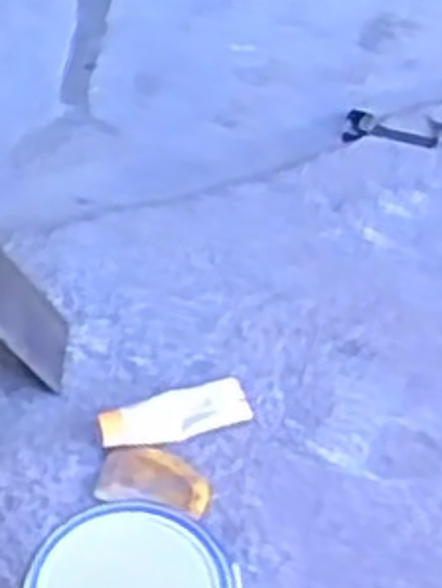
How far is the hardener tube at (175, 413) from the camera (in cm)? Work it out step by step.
Edges: (100, 440), (245, 394)
Actual size ~ 14.1 cm
Size in the image = sqrt((245 - 100)**2 + (440 - 394)**2) = 152 px
Focal length ~ 1190 px
Distance from the camera = focal length * actual size / size in the image = 1190 * 14.1 / 152 = 110.4 cm
